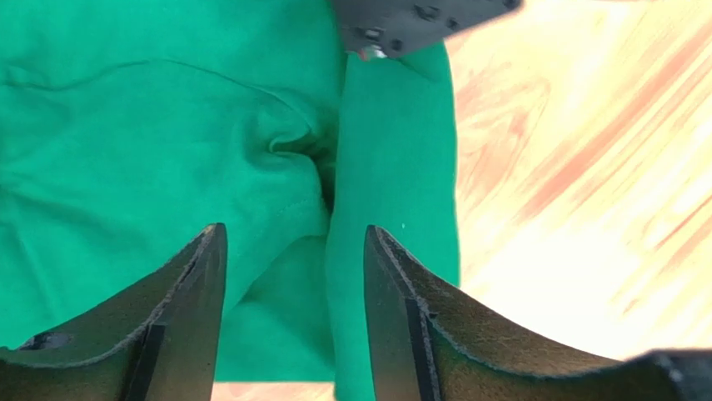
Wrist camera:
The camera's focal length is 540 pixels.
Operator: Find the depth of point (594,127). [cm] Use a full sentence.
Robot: Point (594,127) appears at a camera distance of 29.5 centimetres.
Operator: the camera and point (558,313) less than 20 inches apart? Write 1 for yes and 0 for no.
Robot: 1
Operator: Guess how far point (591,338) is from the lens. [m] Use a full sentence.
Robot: In this image, the depth of point (591,338) is roughly 0.287 metres.
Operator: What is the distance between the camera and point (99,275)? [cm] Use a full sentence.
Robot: In camera coordinates, point (99,275) has a depth of 27.1 centimetres.
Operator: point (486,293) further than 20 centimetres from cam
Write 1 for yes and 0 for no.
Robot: 1
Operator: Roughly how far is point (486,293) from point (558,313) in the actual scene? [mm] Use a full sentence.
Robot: The segment joining point (486,293) and point (558,313) has a length of 37 millimetres.
